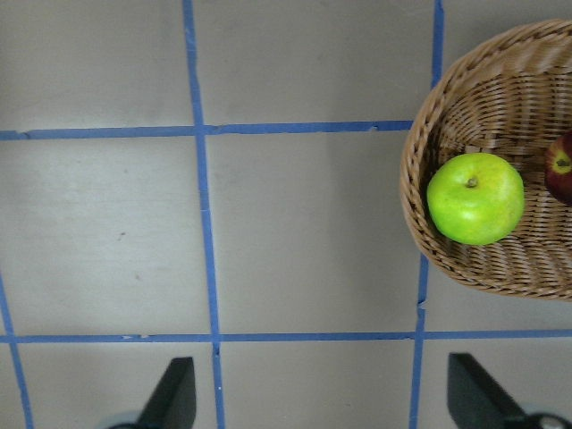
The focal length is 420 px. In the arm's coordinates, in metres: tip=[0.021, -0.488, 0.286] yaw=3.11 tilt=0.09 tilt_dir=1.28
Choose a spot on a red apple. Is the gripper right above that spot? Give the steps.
Red apple: at (559, 152)
Spot straight below the gripper: (305, 214)
Gap right in the picture ≈ 0.234 m
Gap up in the picture ≈ 0.062 m
Picture right, in the arm's axes = (cos(yaw), sin(yaw)) = (cos(3.11), sin(3.11)) = (-1.000, 0.032)
Picture up, in the arm's axes = (-sin(yaw), cos(yaw)) = (-0.032, -1.000)
Move = gap right × picture right + gap up × picture up = 0.234 × (-1.000, 0.032) + 0.062 × (-0.032, -1.000) = (-0.236, -0.055) m
New position = tip + move = (0.021, -0.488) + (-0.236, -0.055) = (-0.215, -0.543) m
Length of the move = √((-0.236)² + (-0.055)²) = 0.242 m
Lined up (within 0.02 m)? 0.242 ≥ 0.02, so no
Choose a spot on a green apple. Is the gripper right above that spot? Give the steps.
Green apple: at (475, 192)
Spot straight below the gripper: (305, 214)
Gap right in the picture ≈ 0.147 m
Gap up in the picture ≈ 0.032 m
Picture right, in the arm's axes = (cos(yaw), sin(yaw)) = (cos(3.11), sin(3.11)) = (-1.000, 0.032)
Picture up, in the arm's axes = (-sin(yaw), cos(yaw)) = (-0.032, -1.000)
Move = gap right × picture right + gap up × picture up = 0.147 × (-1.000, 0.032) + 0.032 × (-0.032, -1.000) = (-0.148, -0.027) m
New position = tip + move = (0.021, -0.488) + (-0.148, -0.027) = (-0.127, -0.515) m
Length of the move = √((-0.148)² + (-0.027)²) = 0.150 m
Lined up (within 0.02 m)? 0.150 ≥ 0.02, so no
